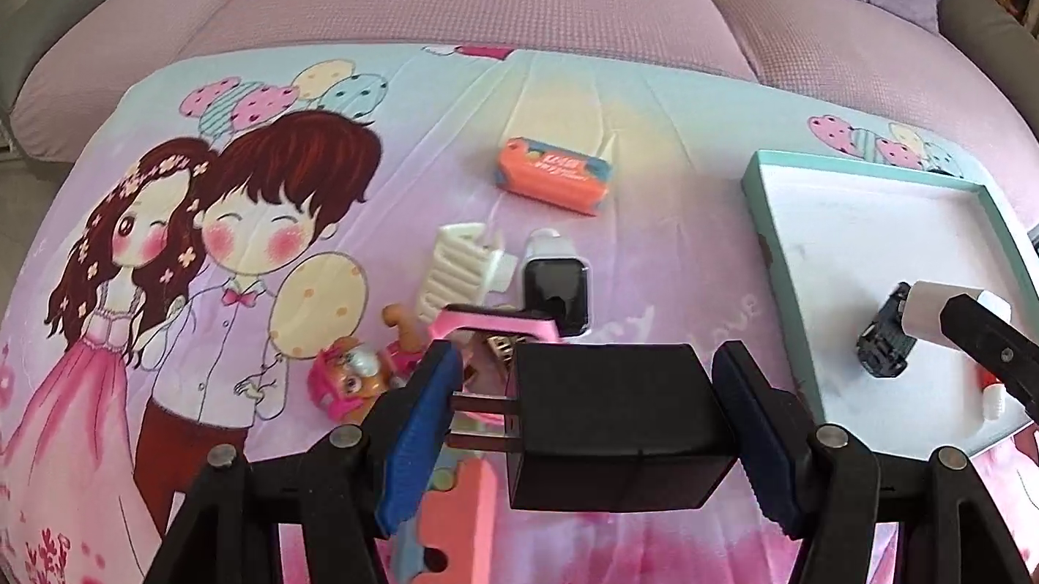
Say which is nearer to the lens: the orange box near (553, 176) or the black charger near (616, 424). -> the black charger
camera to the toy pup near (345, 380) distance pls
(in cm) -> 16.8 centimeters
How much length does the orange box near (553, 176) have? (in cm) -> 6.9 centimeters
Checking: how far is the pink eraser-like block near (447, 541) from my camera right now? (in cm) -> 14.4 centimeters
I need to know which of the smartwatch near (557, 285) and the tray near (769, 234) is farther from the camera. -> the tray
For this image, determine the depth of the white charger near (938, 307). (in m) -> 0.141 meters
